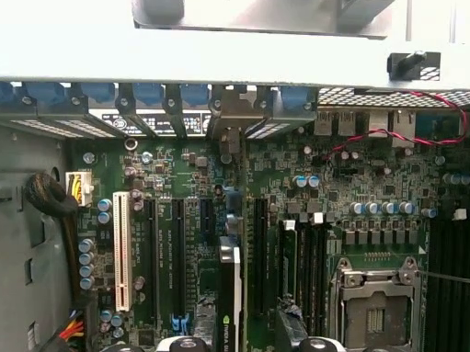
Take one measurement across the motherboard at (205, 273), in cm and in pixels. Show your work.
True size ≈ 27.1 cm
Edges: (81, 284), (427, 255)
Size in the image = √((427 - 81)² + (284 - 255)²) = 347 px
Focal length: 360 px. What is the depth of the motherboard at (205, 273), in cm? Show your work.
Depth = focal length · true size / size in the image = 360 · 27.1 / 347 = 28.1 cm
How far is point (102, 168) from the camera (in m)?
0.26
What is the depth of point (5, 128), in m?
0.18
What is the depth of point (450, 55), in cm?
12.8
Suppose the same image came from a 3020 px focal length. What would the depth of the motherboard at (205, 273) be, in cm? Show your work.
Depth = focal length · true size / size in the image = 3020 · 27.1 / 347 = 235.9 cm
